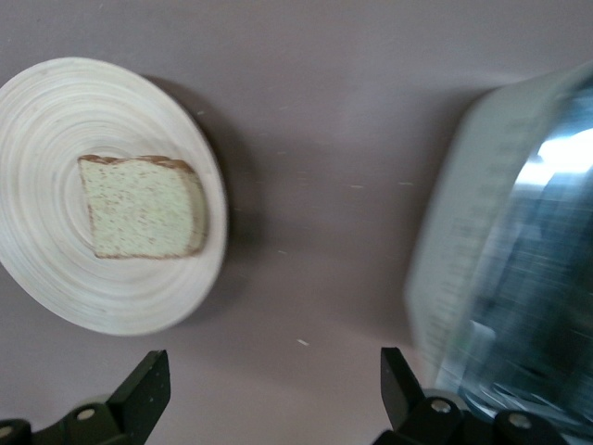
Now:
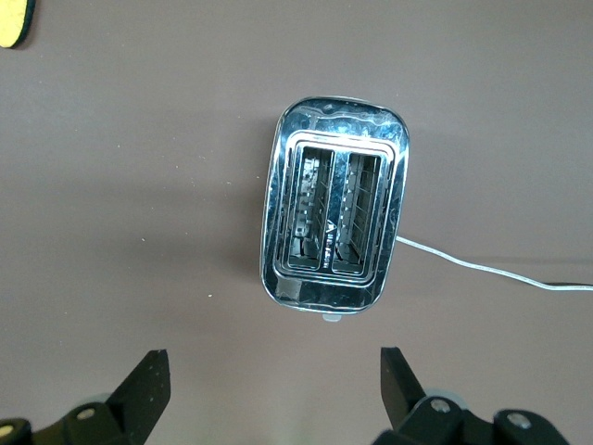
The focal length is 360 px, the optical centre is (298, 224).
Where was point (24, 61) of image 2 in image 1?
out of view
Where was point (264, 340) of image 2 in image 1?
[375, 416]
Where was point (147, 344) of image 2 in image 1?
[214, 388]
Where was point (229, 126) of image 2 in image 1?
[377, 95]
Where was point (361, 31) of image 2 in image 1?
out of view
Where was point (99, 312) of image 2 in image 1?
[156, 337]
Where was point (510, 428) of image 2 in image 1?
on the gripper
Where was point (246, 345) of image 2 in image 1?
[347, 416]
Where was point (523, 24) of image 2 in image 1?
out of view
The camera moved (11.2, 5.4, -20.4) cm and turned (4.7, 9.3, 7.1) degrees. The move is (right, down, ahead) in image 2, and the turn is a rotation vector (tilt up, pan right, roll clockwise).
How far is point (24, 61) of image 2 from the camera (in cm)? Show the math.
In image 1: out of view, so can't triangulate
Depth ≈ 54.1 cm
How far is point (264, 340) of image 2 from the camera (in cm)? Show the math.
In image 1: (375, 416)
Lens distortion: small
With the camera's turn undone = (375, 416) rotated by (-4.7, -9.3, -7.1) degrees = (343, 442)
Shift in y = 442 - 340 = 102 px
Pixels from centre = 442 - 224 = 218 px
Depth = (focal length × move down - pixels from centre × move ahead) / shift = (360 × 5.4 - 218 × (-20.4)) / 102 = (1944 - (-4447.2)) / 102 = 6391.2 / 102 = 62.7 cm
